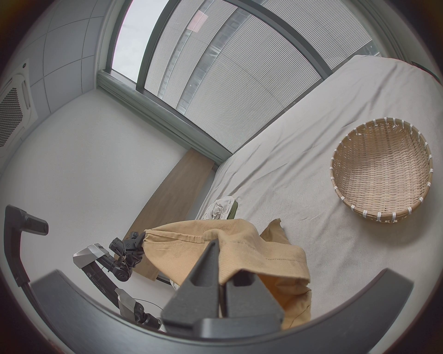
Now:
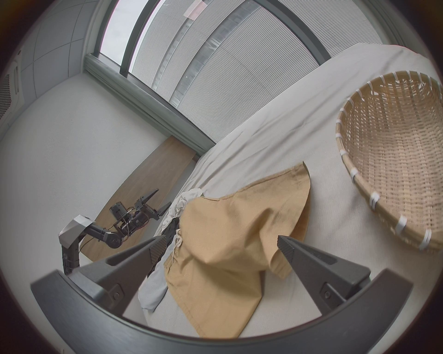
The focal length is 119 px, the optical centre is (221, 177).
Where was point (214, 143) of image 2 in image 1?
[231, 153]
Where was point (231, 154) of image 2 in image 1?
[255, 166]
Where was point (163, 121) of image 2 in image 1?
[183, 135]
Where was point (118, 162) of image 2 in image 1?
[146, 175]
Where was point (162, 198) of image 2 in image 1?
[190, 205]
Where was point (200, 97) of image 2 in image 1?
[217, 112]
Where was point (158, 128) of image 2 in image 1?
[178, 141]
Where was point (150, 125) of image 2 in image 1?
[170, 139]
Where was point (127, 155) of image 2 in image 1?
[154, 168]
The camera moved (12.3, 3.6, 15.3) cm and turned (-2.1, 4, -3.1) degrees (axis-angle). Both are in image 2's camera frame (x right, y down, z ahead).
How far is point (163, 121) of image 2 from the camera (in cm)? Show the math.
Match in image 1: (183, 135)
Lens distortion: too large to triangulate
Depth: about 121.0 cm
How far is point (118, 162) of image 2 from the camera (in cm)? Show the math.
Match in image 1: (146, 175)
Lens distortion: too large to triangulate
Depth: about 92.8 cm
